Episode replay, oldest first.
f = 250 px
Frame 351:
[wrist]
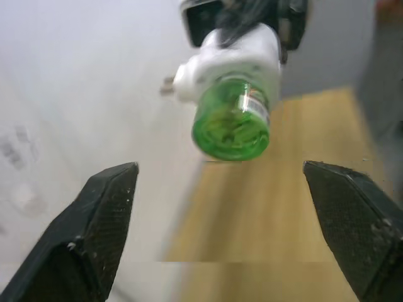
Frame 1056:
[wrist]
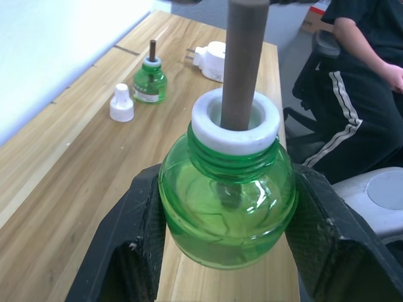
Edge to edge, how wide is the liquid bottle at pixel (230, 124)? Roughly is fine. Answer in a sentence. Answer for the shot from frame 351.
It measures about 4 centimeters.

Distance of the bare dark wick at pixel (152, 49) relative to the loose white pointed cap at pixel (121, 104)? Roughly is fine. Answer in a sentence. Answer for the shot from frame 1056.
They're about 7 centimeters apart.

